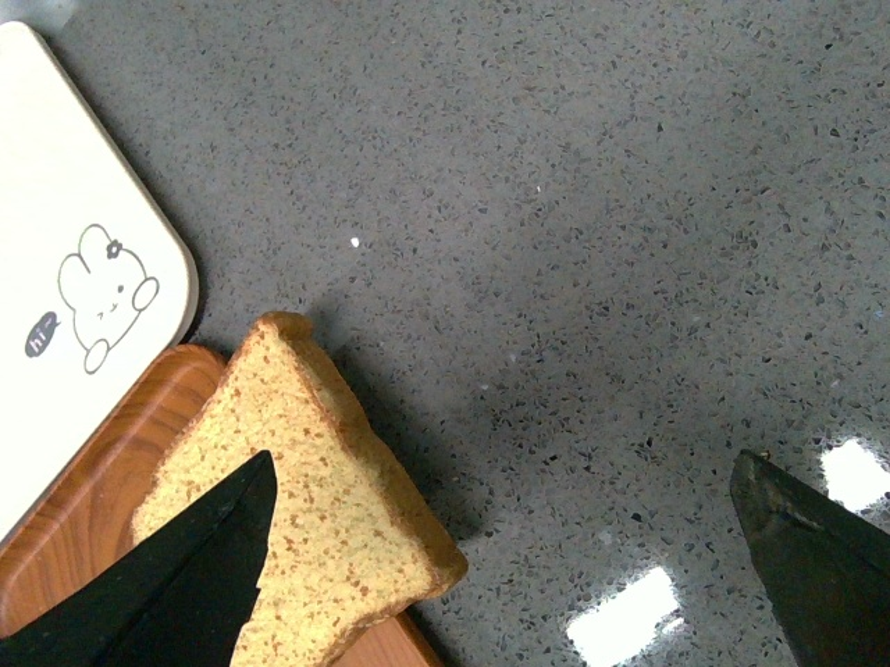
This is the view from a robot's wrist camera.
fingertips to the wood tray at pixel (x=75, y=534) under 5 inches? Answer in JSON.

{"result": false}

